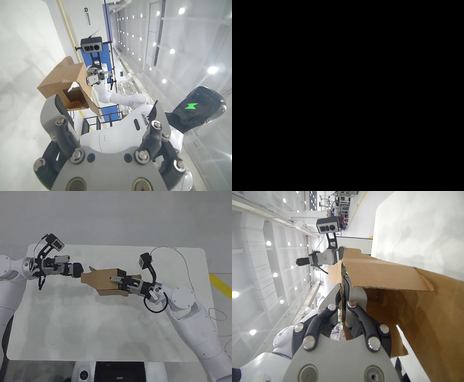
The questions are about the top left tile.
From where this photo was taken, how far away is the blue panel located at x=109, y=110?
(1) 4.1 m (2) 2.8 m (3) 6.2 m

1

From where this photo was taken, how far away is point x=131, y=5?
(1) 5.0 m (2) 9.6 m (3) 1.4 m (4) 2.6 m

1

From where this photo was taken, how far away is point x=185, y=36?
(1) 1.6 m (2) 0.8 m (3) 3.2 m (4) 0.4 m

3

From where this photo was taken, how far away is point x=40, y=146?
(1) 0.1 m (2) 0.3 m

2

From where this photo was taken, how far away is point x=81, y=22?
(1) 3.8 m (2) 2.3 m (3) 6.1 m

2

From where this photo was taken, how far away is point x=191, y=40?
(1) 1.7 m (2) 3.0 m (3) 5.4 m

2

